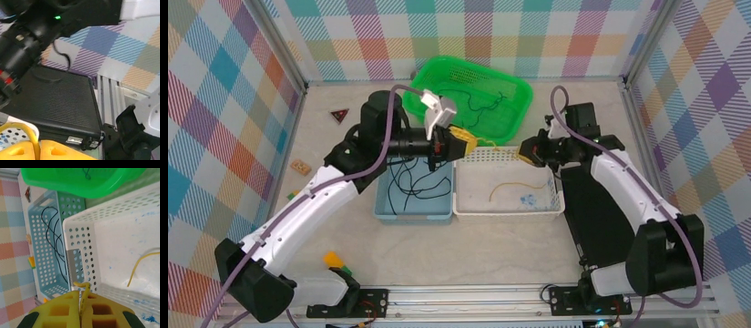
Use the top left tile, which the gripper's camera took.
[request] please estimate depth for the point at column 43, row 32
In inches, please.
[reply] 11.1 in.
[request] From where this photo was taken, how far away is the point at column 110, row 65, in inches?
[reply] 31.1 in.
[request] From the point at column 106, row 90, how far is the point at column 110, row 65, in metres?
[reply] 0.088 m.
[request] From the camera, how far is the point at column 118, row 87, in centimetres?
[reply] 80.3 cm.
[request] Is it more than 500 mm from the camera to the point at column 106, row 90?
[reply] Yes.
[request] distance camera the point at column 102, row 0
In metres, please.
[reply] 0.265 m.
